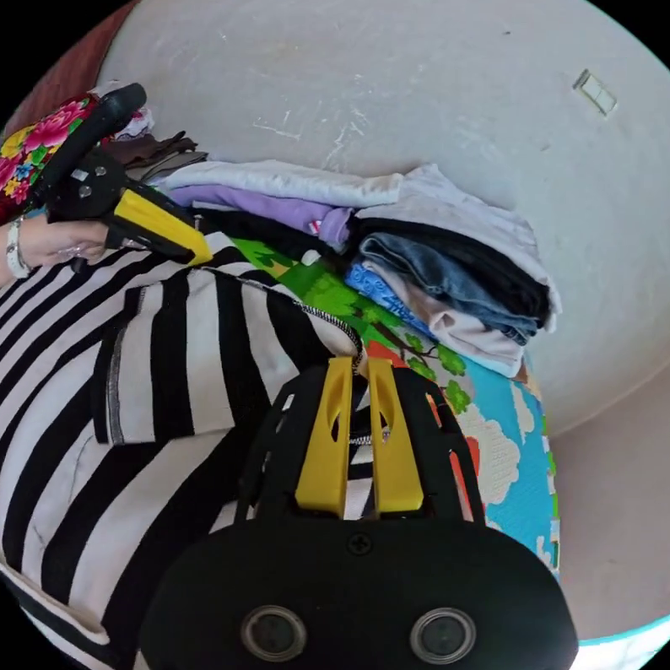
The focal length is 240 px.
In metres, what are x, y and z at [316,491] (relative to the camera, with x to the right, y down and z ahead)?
(-0.006, 0.043, 0.058)

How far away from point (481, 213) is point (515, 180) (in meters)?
0.232

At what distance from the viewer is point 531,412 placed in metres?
0.370

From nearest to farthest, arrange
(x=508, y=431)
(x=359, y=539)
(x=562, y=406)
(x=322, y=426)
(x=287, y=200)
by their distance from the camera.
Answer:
(x=359, y=539)
(x=322, y=426)
(x=508, y=431)
(x=287, y=200)
(x=562, y=406)

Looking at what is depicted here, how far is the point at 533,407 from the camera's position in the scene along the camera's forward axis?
0.385 meters

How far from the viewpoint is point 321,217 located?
0.382 meters

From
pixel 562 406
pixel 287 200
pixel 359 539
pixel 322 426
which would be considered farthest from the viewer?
pixel 562 406

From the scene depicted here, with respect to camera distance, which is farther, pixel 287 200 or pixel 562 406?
pixel 562 406

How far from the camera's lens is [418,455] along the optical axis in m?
0.065

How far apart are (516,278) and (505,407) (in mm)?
238

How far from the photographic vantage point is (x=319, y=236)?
392 millimetres

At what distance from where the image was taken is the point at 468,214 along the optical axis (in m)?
0.368

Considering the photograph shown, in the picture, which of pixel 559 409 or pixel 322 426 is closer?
pixel 322 426

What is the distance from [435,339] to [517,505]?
0.320 m

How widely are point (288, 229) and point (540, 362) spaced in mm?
1081

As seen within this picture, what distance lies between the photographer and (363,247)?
1.157 ft

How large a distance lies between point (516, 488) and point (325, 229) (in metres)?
0.512

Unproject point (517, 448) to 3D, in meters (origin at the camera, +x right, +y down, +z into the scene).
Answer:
(0.306, 0.185, 0.294)

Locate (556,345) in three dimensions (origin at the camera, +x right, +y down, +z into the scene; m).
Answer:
(0.902, 0.016, 0.710)

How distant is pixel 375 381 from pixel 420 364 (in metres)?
0.286

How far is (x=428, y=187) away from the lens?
1.405 feet

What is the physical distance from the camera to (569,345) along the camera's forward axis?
682 mm

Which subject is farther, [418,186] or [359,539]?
[418,186]
